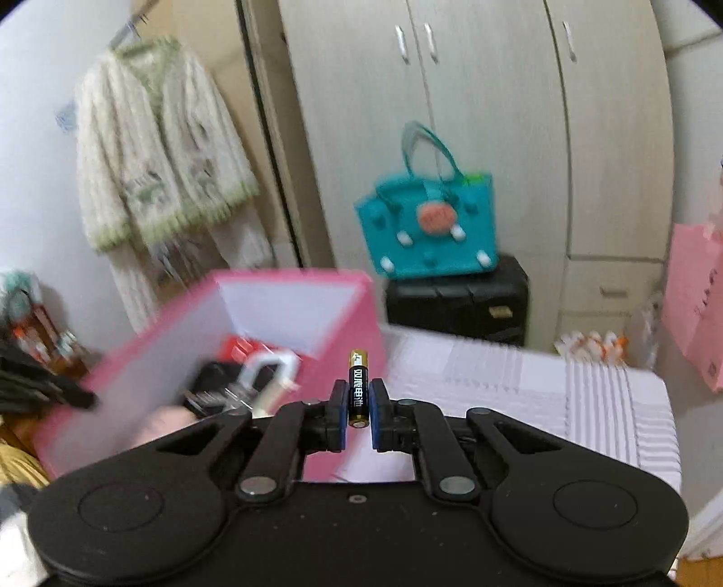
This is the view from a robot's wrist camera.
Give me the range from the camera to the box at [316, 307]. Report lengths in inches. About 13.9 inches.
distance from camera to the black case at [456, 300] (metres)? The depth is 0.745 metres.
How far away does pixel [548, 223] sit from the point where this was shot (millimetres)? The depth is 780 millimetres.
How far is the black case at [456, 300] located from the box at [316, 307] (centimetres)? Around 47.5 centimetres, point to point.
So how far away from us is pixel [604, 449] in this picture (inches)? Pixel [604, 449] sits about 8.4 inches away.
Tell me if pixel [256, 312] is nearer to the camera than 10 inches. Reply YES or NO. NO
